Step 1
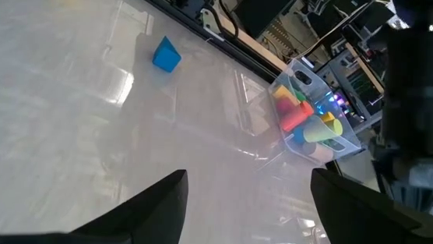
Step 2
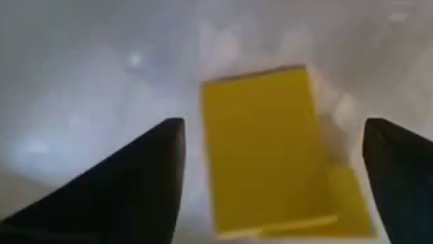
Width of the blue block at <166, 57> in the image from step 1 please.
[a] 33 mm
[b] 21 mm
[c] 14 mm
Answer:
a
